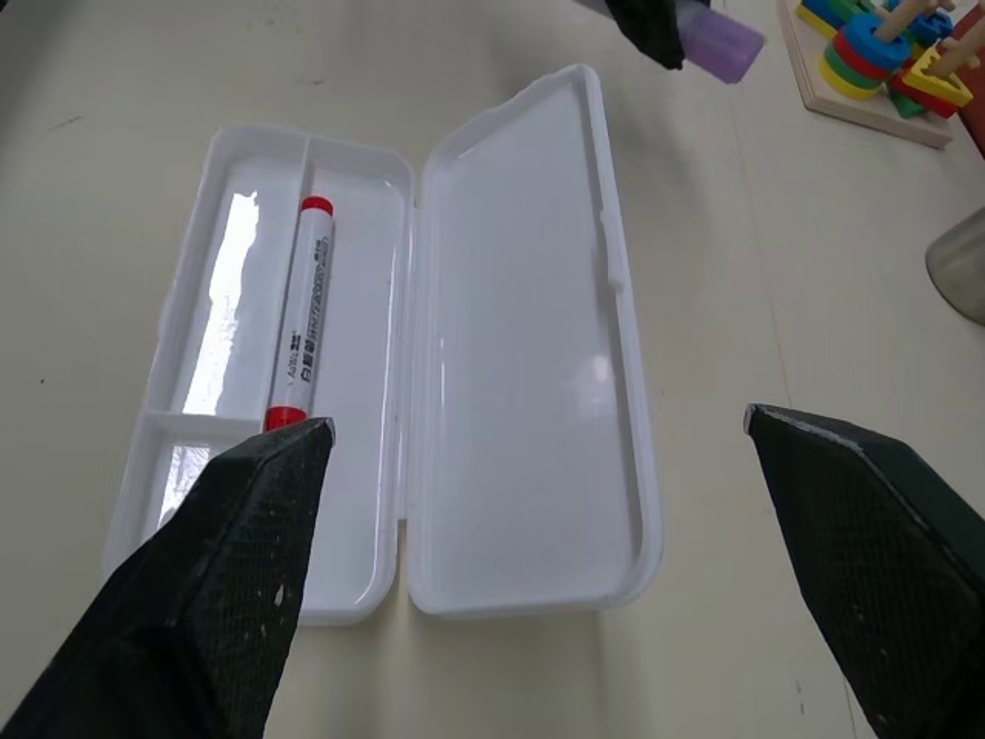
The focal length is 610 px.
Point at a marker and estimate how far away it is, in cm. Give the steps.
Pixel: (302, 324)
Opposite edges: (284, 312), (323, 318)
Size in the image = sqrt((323 - 284)^2 + (318 - 312)^2) = 39 px
Real size ≈ 1.5 cm
Depth = focal length * real size / size in the image = 610 * 1.5 / 39 = 23.5 cm
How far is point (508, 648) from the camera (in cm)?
21.5
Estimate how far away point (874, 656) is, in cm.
7.0
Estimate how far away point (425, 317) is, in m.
0.250
